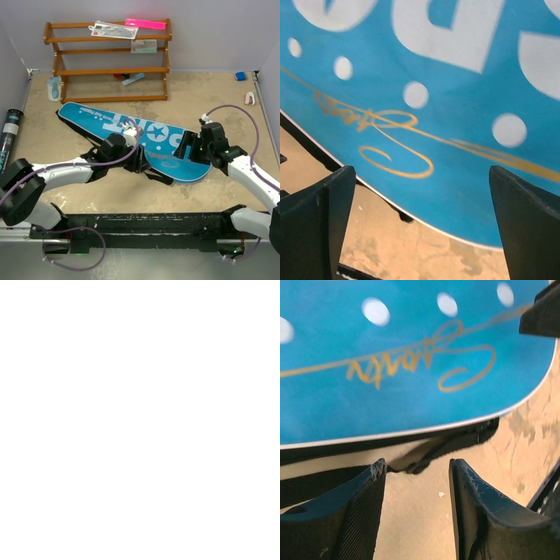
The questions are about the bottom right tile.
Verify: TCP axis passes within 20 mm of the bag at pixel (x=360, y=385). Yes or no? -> no
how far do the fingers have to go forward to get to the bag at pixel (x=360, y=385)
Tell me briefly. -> Looks like 49 mm.
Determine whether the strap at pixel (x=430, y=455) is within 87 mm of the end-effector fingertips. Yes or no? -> yes
